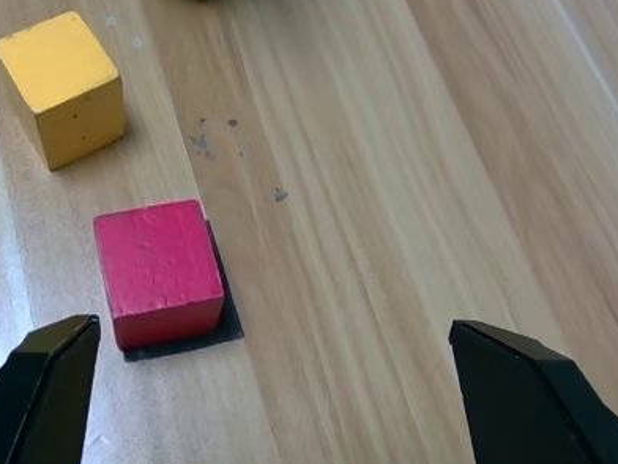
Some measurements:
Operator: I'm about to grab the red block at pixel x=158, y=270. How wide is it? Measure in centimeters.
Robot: About 3.9 cm
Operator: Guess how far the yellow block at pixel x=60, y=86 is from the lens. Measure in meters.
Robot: About 0.241 m
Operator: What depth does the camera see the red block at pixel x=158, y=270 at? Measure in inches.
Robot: About 8.6 in
